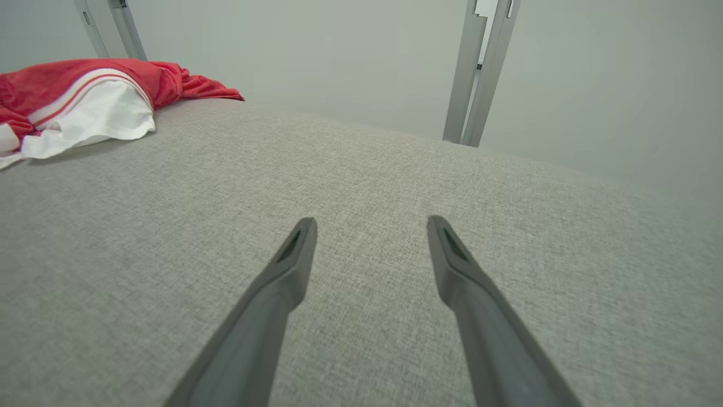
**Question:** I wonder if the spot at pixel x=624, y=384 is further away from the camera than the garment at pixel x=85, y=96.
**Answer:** No

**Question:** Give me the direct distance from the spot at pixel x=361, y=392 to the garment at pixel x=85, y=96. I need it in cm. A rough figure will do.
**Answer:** 36 cm

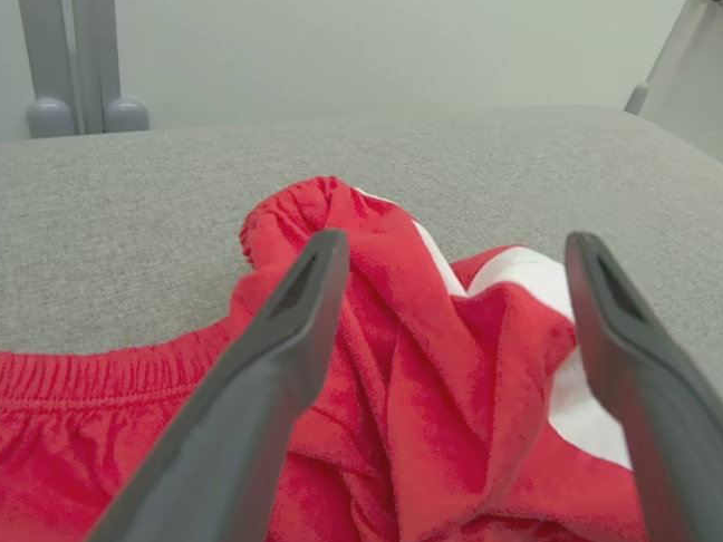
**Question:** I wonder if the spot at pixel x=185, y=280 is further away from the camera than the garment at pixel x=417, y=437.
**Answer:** Yes

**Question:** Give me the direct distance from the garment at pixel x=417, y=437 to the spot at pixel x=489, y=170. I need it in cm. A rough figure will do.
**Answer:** 27 cm

